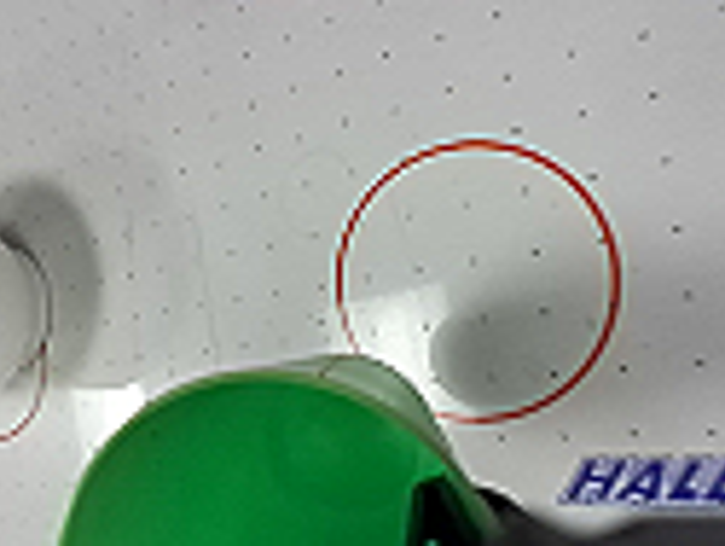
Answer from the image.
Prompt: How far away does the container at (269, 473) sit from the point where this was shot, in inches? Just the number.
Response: 6

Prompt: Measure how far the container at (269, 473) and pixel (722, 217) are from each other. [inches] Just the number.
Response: 7

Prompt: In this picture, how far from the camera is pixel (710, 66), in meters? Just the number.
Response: 0.19

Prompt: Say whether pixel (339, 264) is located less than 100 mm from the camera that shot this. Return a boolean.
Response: False

